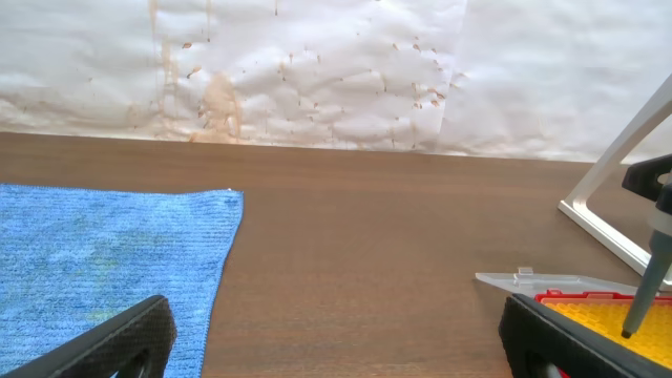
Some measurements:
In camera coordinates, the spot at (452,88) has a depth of 599 millimetres.
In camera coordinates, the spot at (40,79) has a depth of 540 millimetres.
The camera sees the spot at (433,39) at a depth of 560 millimetres.
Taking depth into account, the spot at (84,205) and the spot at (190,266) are 184 millimetres apart.
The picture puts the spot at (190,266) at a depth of 337 millimetres.
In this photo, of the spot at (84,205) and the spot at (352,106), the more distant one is the spot at (352,106).
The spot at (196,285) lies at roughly 317 millimetres from the camera.
